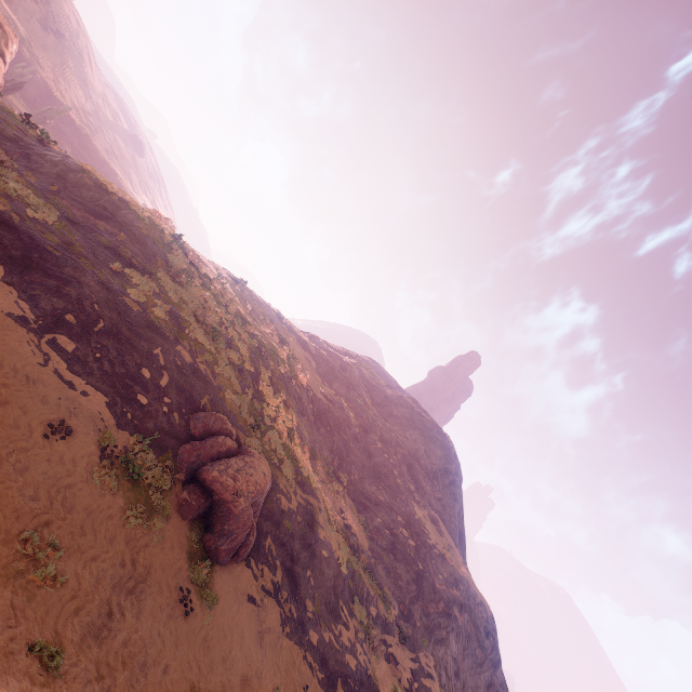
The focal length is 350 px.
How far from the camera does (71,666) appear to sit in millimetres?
6172

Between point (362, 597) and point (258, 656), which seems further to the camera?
point (362, 597)

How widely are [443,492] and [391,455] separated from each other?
37.6ft

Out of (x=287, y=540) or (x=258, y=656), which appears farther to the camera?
(x=287, y=540)

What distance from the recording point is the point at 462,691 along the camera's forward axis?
25.8 m

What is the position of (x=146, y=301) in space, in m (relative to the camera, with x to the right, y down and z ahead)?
(-9.02, -2.03, 15.65)

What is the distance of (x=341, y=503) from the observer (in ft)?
84.1

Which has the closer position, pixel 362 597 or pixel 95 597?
pixel 95 597

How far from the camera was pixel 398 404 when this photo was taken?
165 feet

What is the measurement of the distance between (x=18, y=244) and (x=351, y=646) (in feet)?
73.0

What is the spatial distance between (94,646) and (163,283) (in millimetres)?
15231

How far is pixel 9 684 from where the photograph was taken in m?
4.91

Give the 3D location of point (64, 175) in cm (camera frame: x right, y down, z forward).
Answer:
(-1380, -834, 1695)

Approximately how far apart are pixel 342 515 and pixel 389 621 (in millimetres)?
6592

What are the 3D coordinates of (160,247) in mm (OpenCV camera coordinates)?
(-10735, -5728, 20031)

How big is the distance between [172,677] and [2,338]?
32.8 feet

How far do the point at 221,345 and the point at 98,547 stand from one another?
12.2 meters

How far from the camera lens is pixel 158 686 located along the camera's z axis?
25.2 feet

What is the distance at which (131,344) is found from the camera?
13664 millimetres

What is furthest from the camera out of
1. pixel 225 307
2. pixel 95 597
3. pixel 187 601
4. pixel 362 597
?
pixel 225 307

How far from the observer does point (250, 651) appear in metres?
11.3

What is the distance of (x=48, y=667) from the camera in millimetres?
5715

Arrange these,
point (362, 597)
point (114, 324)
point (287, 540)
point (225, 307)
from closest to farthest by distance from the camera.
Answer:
point (114, 324) < point (287, 540) < point (362, 597) < point (225, 307)
